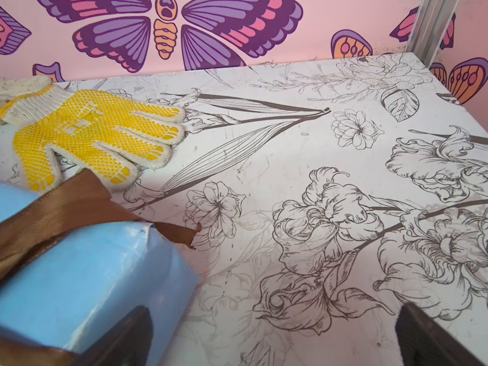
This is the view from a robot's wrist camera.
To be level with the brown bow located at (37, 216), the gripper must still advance 3.5 centimeters.
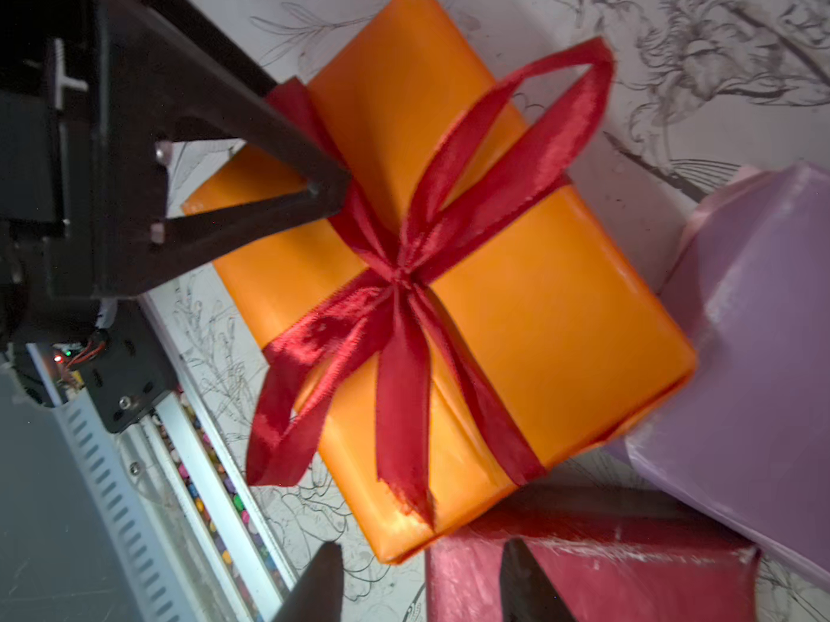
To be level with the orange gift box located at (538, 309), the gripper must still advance 7.2 centimeters.
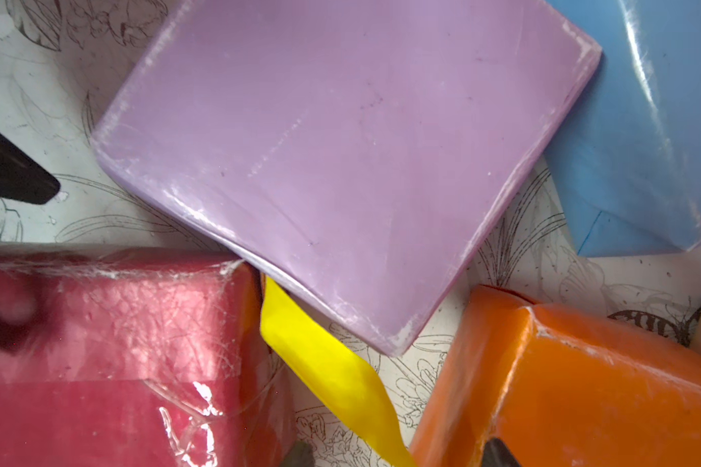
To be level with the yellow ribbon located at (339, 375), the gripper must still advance 2.7 centimeters.
